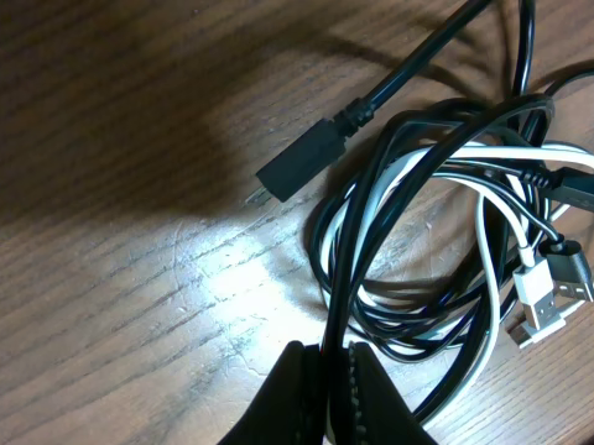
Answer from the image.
- depth of the spot at (241, 71) (millimeters): 118
- depth of the spot at (170, 172) (millimeters): 123
- depth of the spot at (459, 36) (millimeters): 129
- depth of the spot at (563, 351) (millimeters): 194
- depth of the spot at (270, 162) (millimeters): 123
